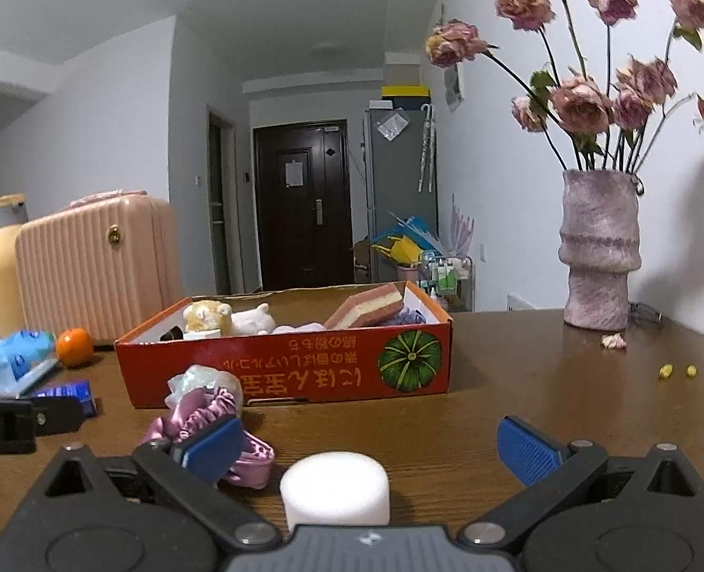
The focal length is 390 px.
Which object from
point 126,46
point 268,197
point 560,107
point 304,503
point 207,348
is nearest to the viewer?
point 304,503

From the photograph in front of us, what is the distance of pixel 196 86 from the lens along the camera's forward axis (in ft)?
9.661

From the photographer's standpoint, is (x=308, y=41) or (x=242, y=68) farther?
(x=242, y=68)

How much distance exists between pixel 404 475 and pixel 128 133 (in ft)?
10.369

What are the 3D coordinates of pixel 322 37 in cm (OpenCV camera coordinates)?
(-31.2, -242.7, 323.8)

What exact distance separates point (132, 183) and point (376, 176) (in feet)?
6.230

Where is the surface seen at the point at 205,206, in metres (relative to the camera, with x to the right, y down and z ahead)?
(-1.317, -0.737, 3.324)

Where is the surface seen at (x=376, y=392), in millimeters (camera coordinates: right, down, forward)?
(22, 98, 351)

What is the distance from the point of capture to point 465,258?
203.5 centimetres

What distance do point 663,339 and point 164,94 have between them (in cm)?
314.6

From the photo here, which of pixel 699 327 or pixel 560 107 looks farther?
pixel 699 327

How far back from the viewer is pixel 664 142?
522mm

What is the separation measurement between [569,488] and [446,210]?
2767 millimetres

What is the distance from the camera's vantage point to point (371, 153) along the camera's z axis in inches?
117.15

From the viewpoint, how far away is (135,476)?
73mm

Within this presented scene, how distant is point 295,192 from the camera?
477.7 cm

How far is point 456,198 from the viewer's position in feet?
7.778

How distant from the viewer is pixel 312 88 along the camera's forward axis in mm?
4434

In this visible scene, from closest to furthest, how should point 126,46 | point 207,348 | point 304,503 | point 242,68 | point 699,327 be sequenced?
1. point 304,503
2. point 207,348
3. point 699,327
4. point 126,46
5. point 242,68

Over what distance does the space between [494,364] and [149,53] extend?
129.35 inches

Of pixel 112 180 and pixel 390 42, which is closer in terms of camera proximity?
pixel 112 180

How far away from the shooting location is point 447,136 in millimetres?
2497

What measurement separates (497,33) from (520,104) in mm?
1143
